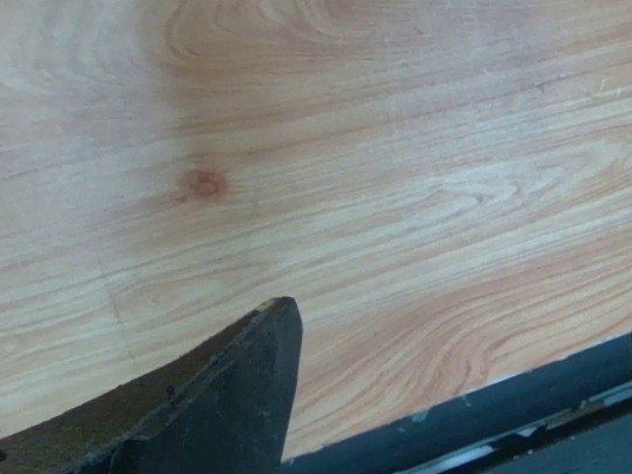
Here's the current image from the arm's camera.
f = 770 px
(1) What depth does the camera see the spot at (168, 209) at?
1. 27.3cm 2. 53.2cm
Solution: 1
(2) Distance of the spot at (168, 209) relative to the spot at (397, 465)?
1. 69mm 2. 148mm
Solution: 2
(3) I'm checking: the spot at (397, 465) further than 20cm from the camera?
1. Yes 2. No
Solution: 1
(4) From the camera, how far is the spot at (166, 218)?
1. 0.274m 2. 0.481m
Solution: 1
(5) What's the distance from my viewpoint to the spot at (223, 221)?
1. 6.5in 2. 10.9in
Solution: 2
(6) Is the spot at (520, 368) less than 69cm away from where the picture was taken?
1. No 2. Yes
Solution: 2
